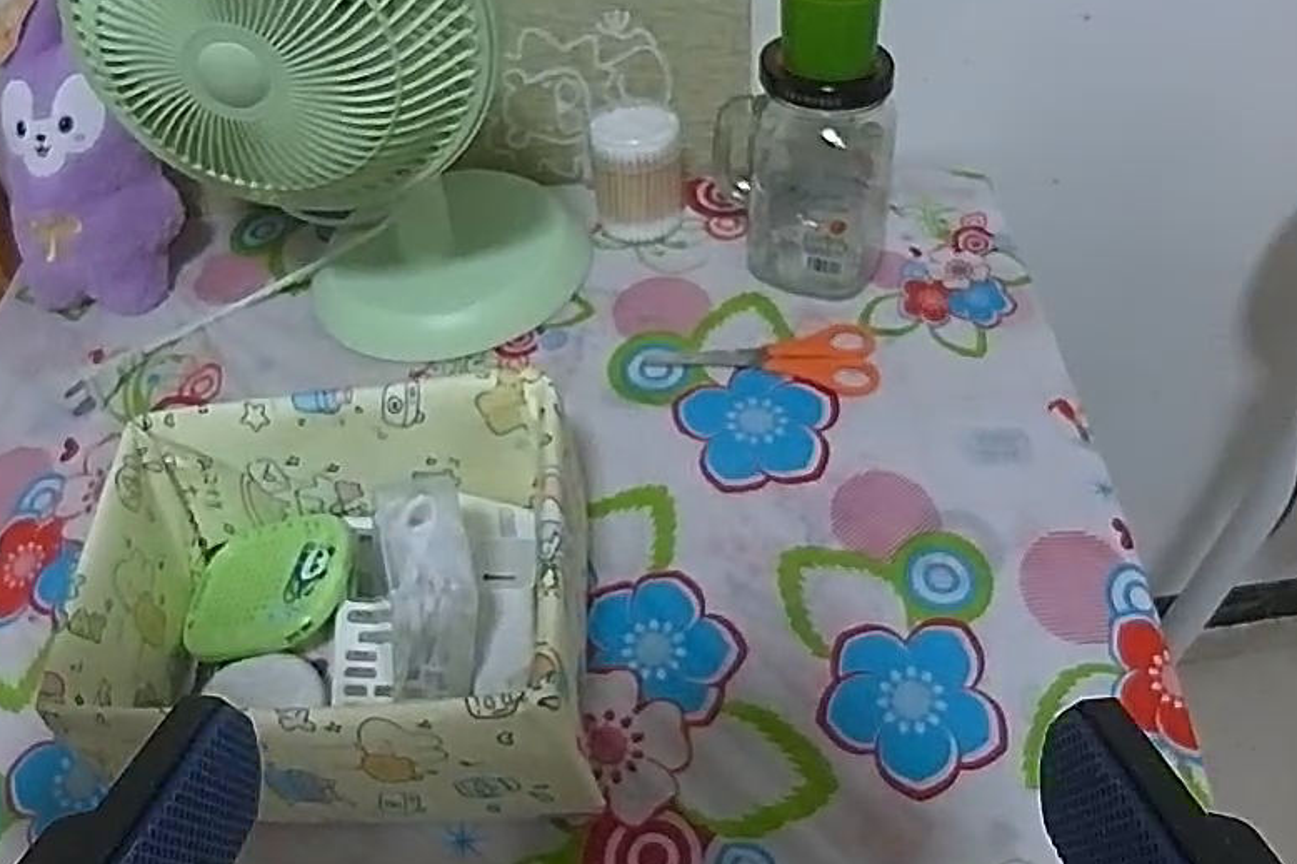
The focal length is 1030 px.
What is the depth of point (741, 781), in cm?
39.6
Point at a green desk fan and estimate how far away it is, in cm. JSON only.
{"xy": [282, 44], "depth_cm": 38.7}
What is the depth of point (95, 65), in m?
0.430
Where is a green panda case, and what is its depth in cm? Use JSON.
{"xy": [265, 586], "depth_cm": 42.3}
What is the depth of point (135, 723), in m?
0.319
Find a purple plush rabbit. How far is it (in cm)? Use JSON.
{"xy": [74, 177], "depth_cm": 56.4}
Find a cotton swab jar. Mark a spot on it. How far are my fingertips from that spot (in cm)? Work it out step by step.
Where the fingertips would meet: at (656, 707), depth ~ 12.9 cm
Cotton swab jar: at (635, 172), depth ~ 60.7 cm
Forward = object depth - fingertip depth = 60.7 - 12.9 = 47.8 cm
Right of the fingertips ~ -0.8 cm
Down from the fingertips ~ -18.8 cm
Distance = sqrt(forward**2 + right**2 + down**2) = sqrt(47.8**2 + (-0.8)**2 + (-18.8)**2) = 51.4 cm
